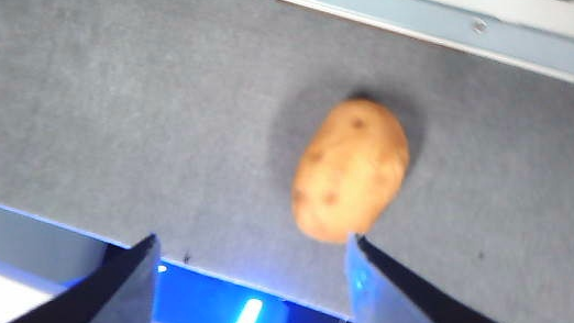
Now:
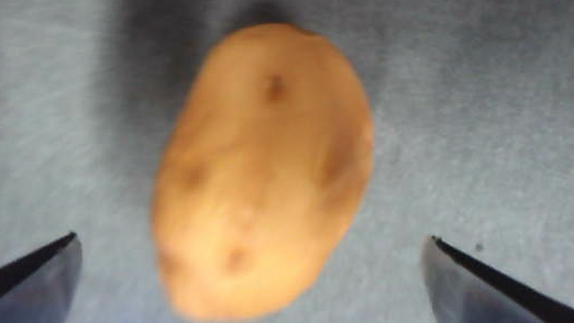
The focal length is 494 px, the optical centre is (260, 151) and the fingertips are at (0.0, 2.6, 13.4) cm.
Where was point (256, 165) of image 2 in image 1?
[344, 153]
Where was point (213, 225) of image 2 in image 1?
[321, 179]
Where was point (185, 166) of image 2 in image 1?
[312, 152]
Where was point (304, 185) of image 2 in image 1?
[366, 165]
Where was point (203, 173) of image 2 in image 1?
[320, 155]
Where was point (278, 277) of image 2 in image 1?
[349, 212]
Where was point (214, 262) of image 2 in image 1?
[320, 197]
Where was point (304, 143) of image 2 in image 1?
[368, 146]
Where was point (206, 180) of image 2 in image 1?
[321, 158]
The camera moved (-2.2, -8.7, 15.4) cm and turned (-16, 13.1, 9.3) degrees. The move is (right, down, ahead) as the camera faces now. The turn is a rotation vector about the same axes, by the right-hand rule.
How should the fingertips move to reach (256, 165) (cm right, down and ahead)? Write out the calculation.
In image 1: (344, 153)
Lens distortion: small
Corrected for the turn = (344, 153) rotated by (16, -13.1, -9.3) degrees = (219, 7)
Disparity in y = 7 - 165 = -158 px
Pixels from centre = 7 - 151 = -144 px
Depth = (focal length * move down - pixels from centre * move ahead) / disparity = (494 * (-8.7) - (-144) * 15.4) / (-158) = (-4297.8 - (-2217.6)) / (-158) = -2080.2 / (-158) = 13.2 cm
Right of the camera = (x - centre x) * depth / focal length = (256 - 260) * 13.2 / 494 = -0.1 cm
Down from the camera = (y - centre y) * depth / focal length = (165 - 151) * 13.2 / 494 = 0.4 cm
Offset = (right, down, depth) - fingertips = (-0.1, 0.4, 13.2) - (0.0, 2.6, 13.4) = (-0.1, -2.2, -0.2) cm
Between the fingers? no
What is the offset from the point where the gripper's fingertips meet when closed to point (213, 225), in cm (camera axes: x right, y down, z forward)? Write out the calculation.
In image 1: (321, 179)
Lens distortion: small
Corrected for the turn = (321, 179) rotated by (16, -13.1, -9.3) degrees = (200, 38)
Disparity in y = 38 - 225 = -187 px
Pixels from centre = 38 - 151 = -113 px
Depth = (focal length * move down - pixels from centre * move ahead) / disparity = (494 * (-8.7) - (-113) * 15.4) / (-187) = (-4297.8 - (-1740.2)) / (-187) = -2557.6 / (-187) = 13.7 cm
Right of the camera = (x - centre x) * depth / focal length = (213 - 260) * 13.7 / 494 = -1.3 cm
Down from the camera = (y - centre y) * depth / focal length = (225 - 151) * 13.7 / 494 = 2.1 cm
Offset = (right, down, depth) - fingertips = (-1.3, 2.1, 13.7) - (0.0, 2.6, 13.4) = (-1.3, -0.5, 0.3) cm
Between the fingers? yes
